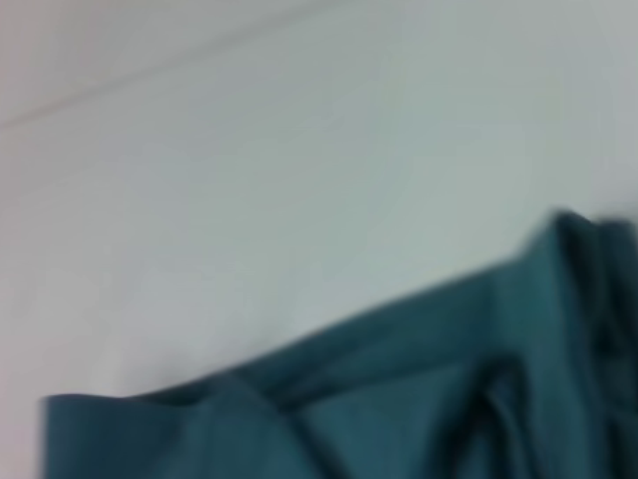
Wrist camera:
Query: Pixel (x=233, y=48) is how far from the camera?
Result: Approx. 53.3 centimetres.
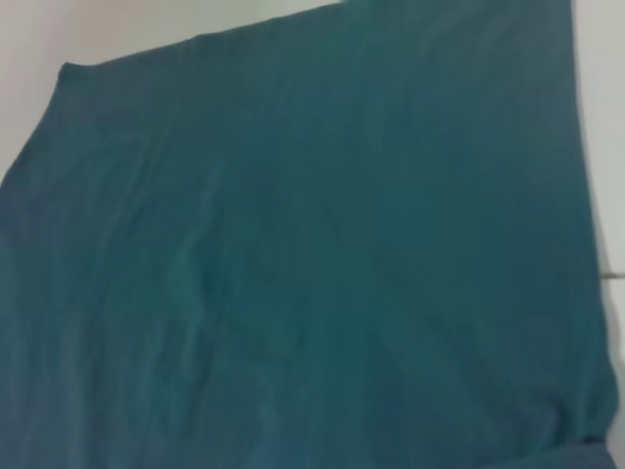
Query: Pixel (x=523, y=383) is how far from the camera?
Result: Approx. 29.7 centimetres.
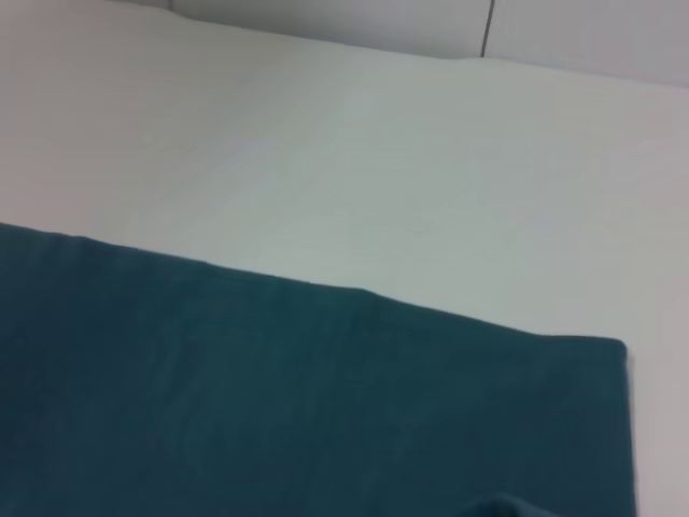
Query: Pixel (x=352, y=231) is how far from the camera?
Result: Approx. 47.9 centimetres.
